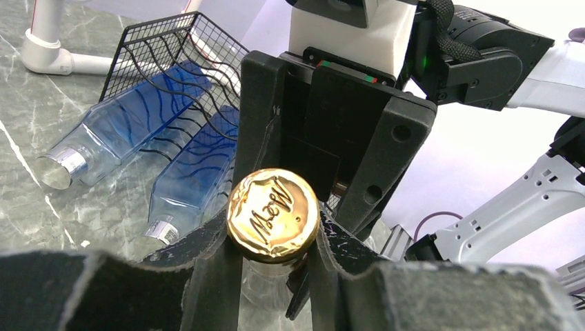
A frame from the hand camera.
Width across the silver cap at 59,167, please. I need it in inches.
1.6in

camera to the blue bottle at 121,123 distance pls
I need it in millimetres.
314mm

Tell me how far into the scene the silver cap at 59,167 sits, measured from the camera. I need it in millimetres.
253mm

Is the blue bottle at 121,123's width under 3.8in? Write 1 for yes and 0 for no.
1

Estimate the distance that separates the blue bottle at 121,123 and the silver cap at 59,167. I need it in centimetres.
7.8cm

